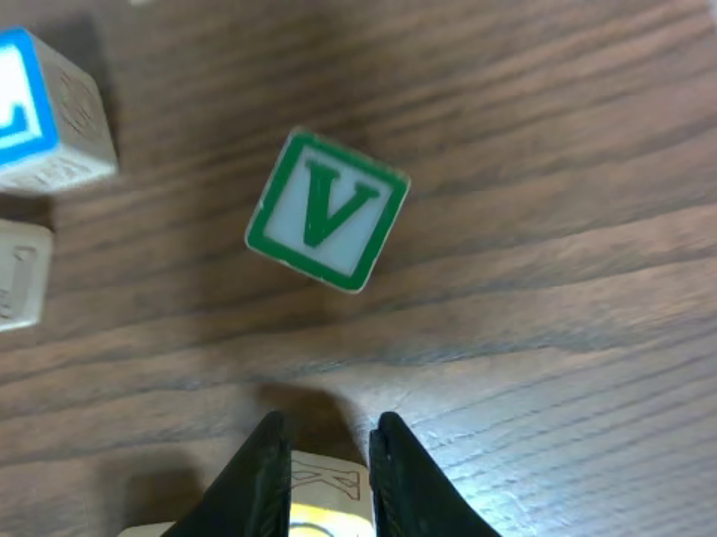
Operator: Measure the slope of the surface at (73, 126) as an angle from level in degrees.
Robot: About 89 degrees.
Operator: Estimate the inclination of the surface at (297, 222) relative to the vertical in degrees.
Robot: About 90 degrees.
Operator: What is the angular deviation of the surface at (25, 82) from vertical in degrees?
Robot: About 89 degrees.
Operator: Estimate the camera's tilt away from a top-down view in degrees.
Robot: About 1 degree.
